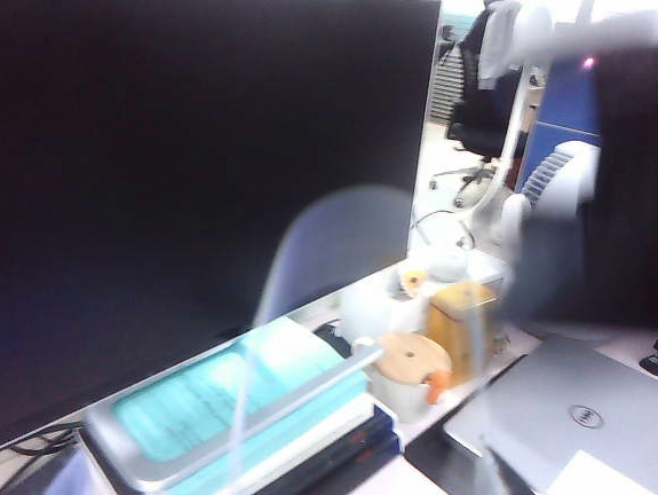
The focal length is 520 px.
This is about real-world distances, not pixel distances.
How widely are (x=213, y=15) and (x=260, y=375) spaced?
1.225ft

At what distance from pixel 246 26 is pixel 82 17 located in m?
0.124

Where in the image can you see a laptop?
[570, 419]

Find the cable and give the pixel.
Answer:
[442, 212]

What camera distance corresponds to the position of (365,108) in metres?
0.533

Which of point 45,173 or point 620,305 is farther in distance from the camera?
point 45,173

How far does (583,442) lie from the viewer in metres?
0.636

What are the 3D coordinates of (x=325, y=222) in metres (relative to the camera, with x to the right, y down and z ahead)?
(-0.004, -0.026, 0.553)

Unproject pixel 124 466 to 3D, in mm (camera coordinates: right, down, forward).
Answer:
(-182, 195, 463)

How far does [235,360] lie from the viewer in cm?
60.5

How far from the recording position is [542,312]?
15.5 centimetres

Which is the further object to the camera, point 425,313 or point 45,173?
point 425,313

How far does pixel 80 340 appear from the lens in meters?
0.397

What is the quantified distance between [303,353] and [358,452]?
0.127 metres

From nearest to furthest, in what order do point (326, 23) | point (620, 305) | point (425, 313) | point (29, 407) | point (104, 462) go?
point (620, 305) → point (29, 407) → point (326, 23) → point (104, 462) → point (425, 313)

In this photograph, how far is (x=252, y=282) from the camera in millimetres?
507

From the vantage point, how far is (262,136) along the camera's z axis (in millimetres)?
453

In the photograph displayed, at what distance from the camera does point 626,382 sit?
0.751 metres

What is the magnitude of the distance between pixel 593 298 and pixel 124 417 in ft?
1.584
